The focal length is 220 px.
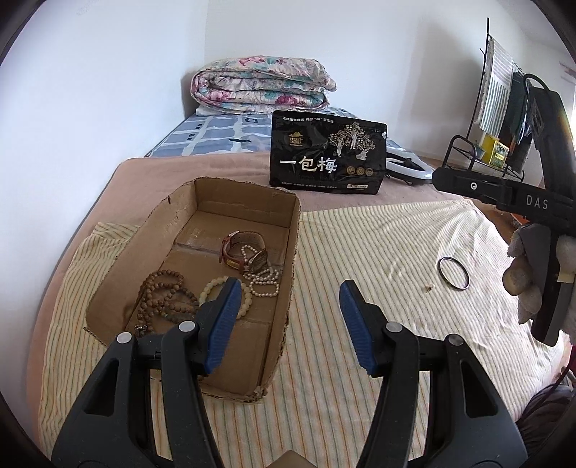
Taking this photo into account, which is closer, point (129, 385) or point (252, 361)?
point (129, 385)

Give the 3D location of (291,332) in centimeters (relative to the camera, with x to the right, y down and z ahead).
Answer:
(0.3, 11.0, 21.3)

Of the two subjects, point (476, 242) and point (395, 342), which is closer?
point (395, 342)

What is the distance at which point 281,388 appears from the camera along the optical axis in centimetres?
16.5

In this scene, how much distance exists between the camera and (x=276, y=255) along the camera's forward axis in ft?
0.95

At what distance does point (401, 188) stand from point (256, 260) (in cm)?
42.2

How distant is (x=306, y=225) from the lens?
348mm

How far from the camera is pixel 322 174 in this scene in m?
0.42

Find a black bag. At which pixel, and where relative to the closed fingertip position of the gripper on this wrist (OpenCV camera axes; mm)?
[328, 158], offset (77, -167, 283)

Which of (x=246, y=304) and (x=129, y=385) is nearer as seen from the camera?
(x=129, y=385)

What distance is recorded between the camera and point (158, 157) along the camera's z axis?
551 millimetres

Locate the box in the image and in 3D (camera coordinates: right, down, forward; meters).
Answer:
[295,230], at (0.008, 0.004, 0.255)

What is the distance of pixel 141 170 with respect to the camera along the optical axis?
436mm

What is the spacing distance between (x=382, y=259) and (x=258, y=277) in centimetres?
18.1

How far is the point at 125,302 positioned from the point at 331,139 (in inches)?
16.56

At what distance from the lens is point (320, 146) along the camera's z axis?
15.92 inches

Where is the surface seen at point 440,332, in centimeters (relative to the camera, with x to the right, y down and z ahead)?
(19.4, 13.4, 21.0)

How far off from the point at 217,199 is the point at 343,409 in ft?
1.05

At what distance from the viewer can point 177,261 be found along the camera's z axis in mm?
258
